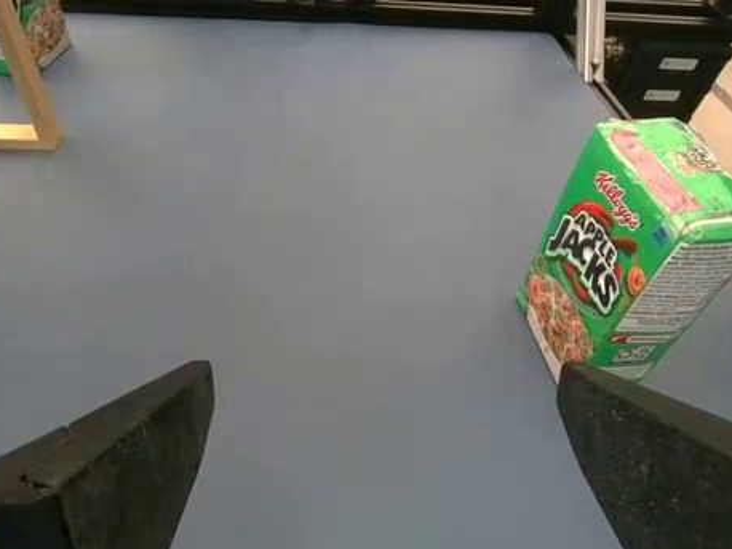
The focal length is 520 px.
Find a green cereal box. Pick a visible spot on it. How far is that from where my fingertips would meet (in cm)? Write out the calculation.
Where the fingertips would meet: pixel (389, 384), depth ≈ 11.0 cm
Green cereal box: pixel (659, 226), depth ≈ 19.5 cm
Forward = object depth - fingertip depth = 19.5 - 11.0 = 8.5 cm
Right of the fingertips ≈ 11.0 cm
Down from the fingertips ≈ -4.4 cm
Total distance = sqrt(forward^2 + right^2 + down^2) = sqrt(8.5^2 + 11.0^2 + (-4.4)^2) = 14.6 cm
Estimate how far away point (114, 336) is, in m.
0.283
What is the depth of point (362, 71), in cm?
49.4
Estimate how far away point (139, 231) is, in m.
0.336
